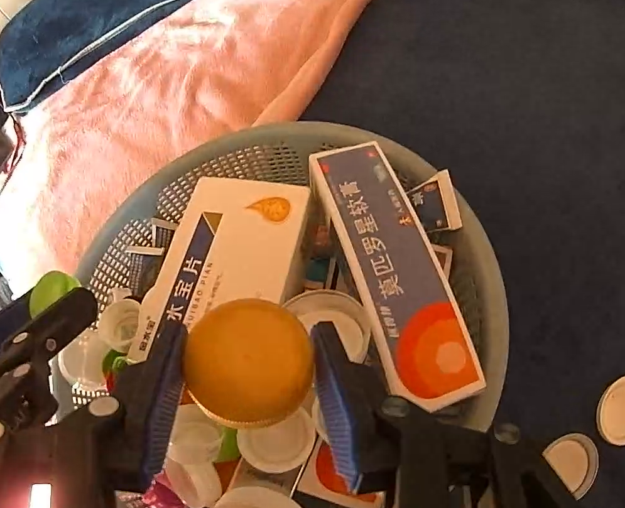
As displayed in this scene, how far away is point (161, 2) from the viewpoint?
0.450 meters

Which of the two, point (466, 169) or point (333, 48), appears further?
point (333, 48)

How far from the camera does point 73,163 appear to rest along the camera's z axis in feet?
1.053

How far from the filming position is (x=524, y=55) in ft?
0.965

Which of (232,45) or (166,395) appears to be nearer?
(166,395)

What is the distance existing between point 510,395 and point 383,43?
0.316 m

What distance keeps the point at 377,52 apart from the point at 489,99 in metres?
0.115

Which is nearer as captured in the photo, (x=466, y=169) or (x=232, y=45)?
(x=466, y=169)

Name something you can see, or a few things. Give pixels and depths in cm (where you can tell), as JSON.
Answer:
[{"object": "orange-yellow cap", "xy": [249, 366], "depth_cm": 10.4}, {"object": "green cap", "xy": [51, 291]}, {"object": "dark blue bedsheet", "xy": [595, 156]}, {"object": "round grey-blue plastic basket", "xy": [494, 281]}]

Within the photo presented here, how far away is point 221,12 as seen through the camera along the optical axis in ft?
1.386

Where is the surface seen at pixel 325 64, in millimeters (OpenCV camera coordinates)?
(18, -174, 328)

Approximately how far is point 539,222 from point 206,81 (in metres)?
0.318

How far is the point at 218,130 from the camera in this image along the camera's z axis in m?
0.307

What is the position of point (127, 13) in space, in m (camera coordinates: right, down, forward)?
(-0.267, -0.375, 0.460)

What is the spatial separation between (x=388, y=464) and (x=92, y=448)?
5.9cm

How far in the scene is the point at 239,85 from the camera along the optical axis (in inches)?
13.12

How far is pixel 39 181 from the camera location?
319mm

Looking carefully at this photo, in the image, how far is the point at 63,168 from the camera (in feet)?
1.052
